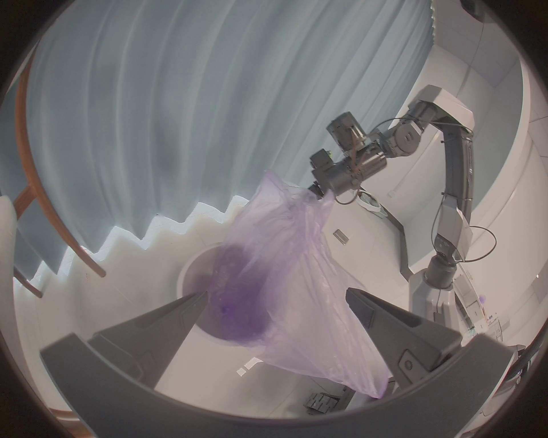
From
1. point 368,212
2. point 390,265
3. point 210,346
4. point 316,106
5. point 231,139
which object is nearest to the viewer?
point 210,346

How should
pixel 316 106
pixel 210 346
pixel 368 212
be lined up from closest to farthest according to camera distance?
pixel 210 346 < pixel 316 106 < pixel 368 212

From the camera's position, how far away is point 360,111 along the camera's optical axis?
818mm

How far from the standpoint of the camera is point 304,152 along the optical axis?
78.4 centimetres

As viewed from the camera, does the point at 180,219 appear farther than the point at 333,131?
Yes

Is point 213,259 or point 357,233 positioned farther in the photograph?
point 357,233

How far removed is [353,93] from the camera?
0.63 m

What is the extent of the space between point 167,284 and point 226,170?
0.47 meters

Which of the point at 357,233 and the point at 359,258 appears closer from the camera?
the point at 359,258

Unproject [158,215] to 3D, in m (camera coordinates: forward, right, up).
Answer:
(0.560, -0.514, 0.019)

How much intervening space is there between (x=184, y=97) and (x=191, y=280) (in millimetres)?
444

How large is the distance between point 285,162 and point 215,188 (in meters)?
0.42

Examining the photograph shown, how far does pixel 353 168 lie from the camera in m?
0.23

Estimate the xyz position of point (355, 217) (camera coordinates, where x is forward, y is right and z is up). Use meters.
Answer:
(1.365, 0.820, 0.023)

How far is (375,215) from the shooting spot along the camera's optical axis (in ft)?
5.53

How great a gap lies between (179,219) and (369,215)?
183.8cm

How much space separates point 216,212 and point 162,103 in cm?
52.9

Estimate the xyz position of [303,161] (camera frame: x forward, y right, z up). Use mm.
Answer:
(894, 193, 370)

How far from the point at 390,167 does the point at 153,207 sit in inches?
95.95

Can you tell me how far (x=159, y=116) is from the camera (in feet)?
0.96

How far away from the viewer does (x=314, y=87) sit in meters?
0.53

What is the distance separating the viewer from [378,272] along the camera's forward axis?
0.88 m

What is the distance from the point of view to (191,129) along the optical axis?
333mm
